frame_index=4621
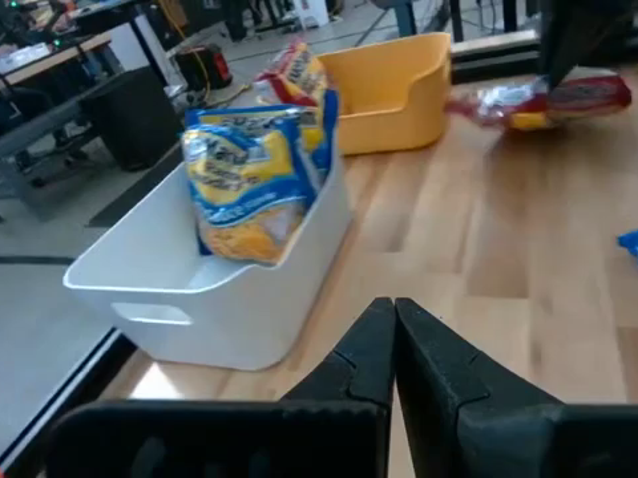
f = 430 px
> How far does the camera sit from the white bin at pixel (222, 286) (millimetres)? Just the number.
226
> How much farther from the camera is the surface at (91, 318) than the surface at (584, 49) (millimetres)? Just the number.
1676
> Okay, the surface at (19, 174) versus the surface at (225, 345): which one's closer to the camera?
surface at (225, 345)
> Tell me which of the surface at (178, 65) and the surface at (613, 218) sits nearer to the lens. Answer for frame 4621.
surface at (613, 218)
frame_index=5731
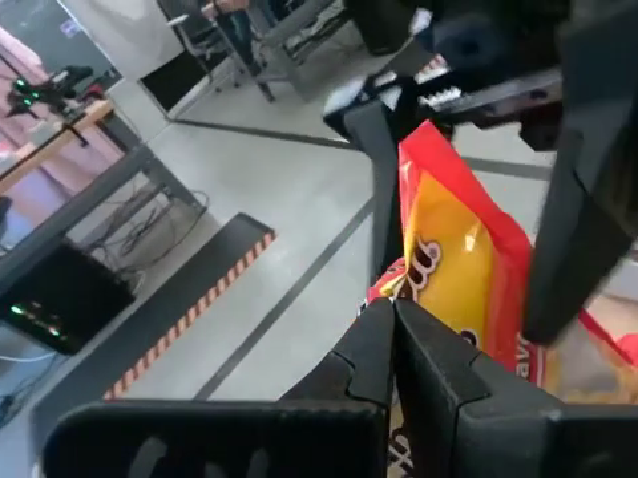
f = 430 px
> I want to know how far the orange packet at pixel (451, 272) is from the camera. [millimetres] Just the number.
113
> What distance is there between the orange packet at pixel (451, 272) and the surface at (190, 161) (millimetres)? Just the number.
3820
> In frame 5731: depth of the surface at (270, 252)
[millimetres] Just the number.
2176
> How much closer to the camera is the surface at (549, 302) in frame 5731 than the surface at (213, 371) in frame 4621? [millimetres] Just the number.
192
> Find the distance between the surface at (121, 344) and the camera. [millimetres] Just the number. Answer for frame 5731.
2278
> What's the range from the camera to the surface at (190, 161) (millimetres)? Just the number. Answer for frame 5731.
3711
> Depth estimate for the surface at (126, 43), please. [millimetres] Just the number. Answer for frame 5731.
4634
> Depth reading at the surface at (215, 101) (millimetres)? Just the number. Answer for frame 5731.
4574
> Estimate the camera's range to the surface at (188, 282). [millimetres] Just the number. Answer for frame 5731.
2384
